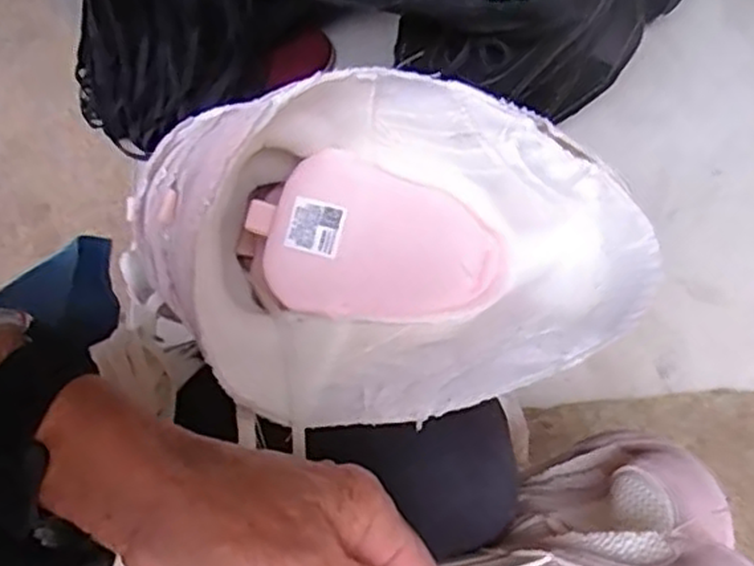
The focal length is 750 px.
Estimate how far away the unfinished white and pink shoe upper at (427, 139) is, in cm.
34.5
